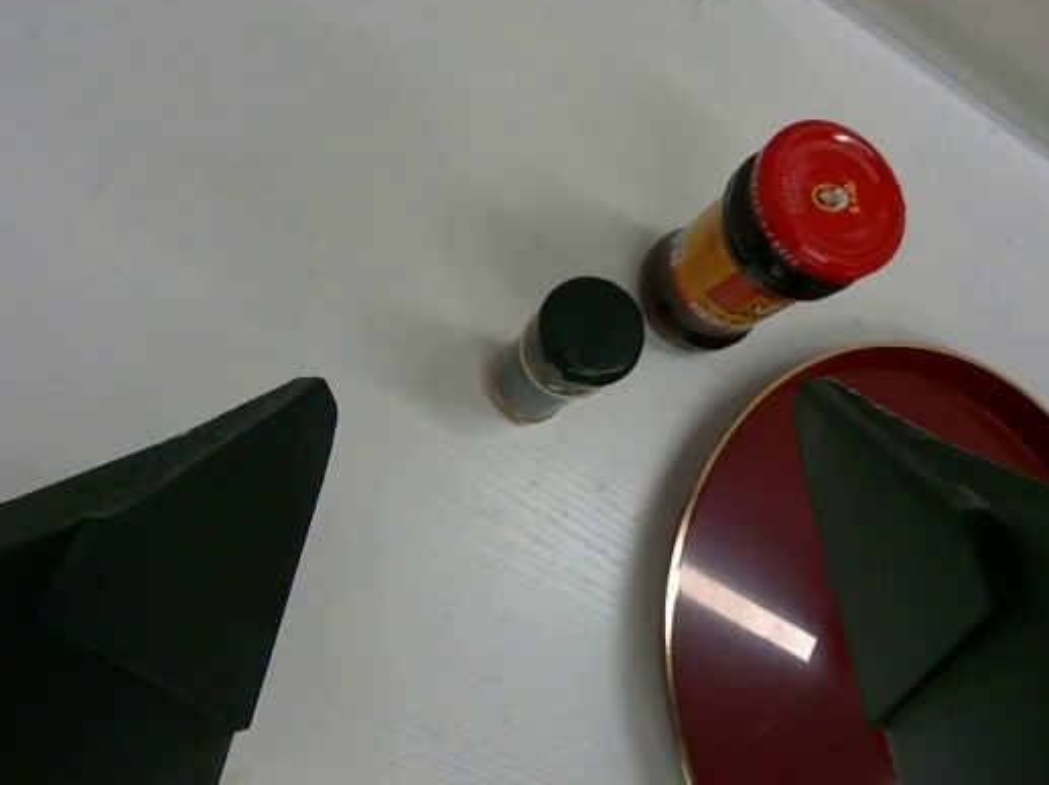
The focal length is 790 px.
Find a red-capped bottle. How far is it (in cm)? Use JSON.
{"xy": [810, 216], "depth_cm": 29.6}
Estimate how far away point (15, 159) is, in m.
0.339
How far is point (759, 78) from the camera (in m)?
0.483
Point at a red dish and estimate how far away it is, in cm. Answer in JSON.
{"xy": [759, 672], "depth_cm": 37.7}
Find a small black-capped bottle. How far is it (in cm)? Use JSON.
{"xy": [585, 337], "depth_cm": 28.6}
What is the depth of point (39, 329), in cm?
32.4
